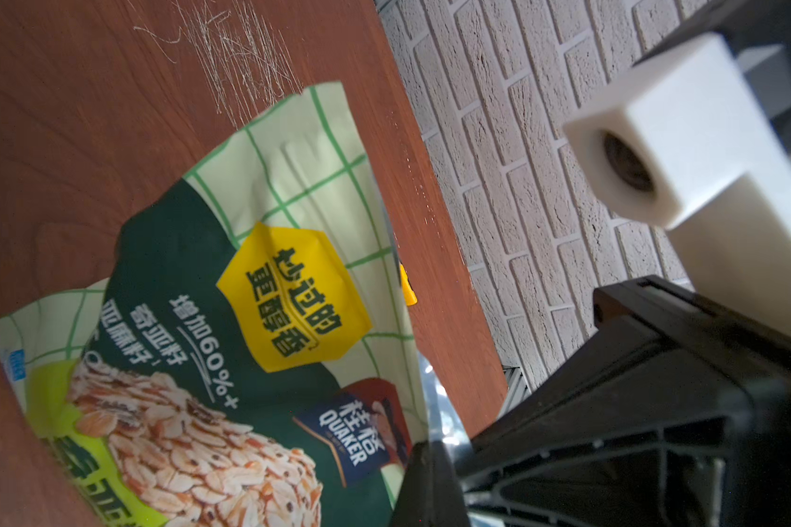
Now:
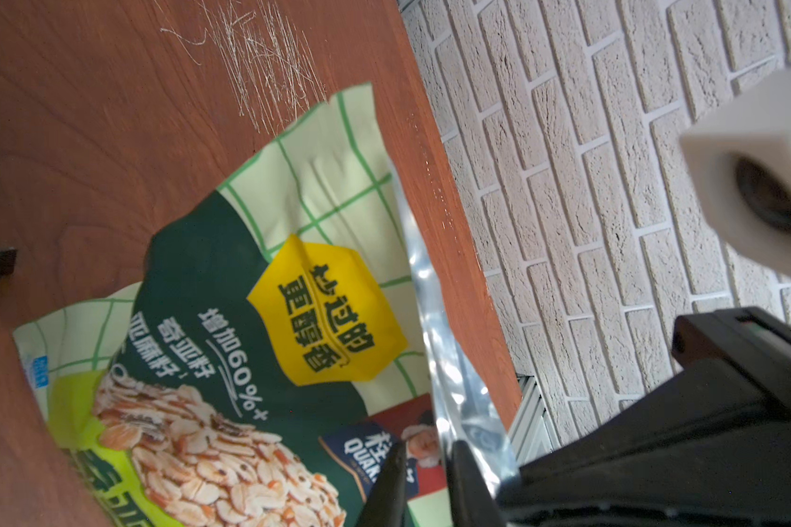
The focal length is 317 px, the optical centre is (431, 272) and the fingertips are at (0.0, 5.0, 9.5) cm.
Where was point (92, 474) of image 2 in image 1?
[70, 461]
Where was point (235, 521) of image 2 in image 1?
[213, 502]
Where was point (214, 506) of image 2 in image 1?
[189, 492]
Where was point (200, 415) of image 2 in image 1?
[175, 400]
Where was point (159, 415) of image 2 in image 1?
[134, 402]
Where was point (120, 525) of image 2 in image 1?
[99, 513]
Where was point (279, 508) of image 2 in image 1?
[258, 484]
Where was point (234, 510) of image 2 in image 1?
[212, 491]
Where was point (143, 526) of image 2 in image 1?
[120, 514]
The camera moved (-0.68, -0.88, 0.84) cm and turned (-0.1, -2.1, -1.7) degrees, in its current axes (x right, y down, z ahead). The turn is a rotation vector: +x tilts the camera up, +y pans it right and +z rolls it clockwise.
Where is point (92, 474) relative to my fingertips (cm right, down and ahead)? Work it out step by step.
In image 1: (70, 461)
Lens distortion: small
Without the rotation = (70, 461) rotated by (0.1, 2.1, 1.7) degrees = (91, 443)
Shift in y = 443 - 474 = -31 px
Pixels from centre = 443 - 272 = 171 px
Depth = (focal length * move down - pixels from centre * move ahead) / shift = (317 * (-0.88) - 171 * 0.84) / (-31) = (-278.96 - 143.64) / (-31) = -422.6 / (-31) = 13.6 cm
Right of the camera ≈ -14.7 cm
Down from the camera ≈ 8.1 cm
Offset = (right, down, depth) - fingertips = (-14.7, 8.1, 13.6) - (0.0, 5.0, 9.5) = (-14.7, 3.1, 4.1) cm
If I closed now, would that point be between the fingertips? no
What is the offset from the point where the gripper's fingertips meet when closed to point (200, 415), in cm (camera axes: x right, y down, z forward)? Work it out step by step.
In image 1: (175, 400)
Lens distortion: small
Without the rotation = (175, 400) rotated by (0.1, 2.1, 1.7) degrees = (190, 388)
Shift in y = 388 - 415 = -27 px
Pixels from centre = 388 - 272 = 116 px
Depth = (focal length * move down - pixels from centre * move ahead) / shift = (317 * (-0.88) - 116 * 0.84) / (-27) = (-278.96 - 97.44) / (-27) = -376.4 / (-27) = 13.9 cm
Right of the camera ≈ -10.1 cm
Down from the camera ≈ 5.9 cm
Offset = (right, down, depth) - fingertips = (-10.1, 5.9, 13.9) - (0.0, 5.0, 9.5) = (-10.1, 0.9, 4.4) cm
If I closed now, would that point be between the fingertips? no
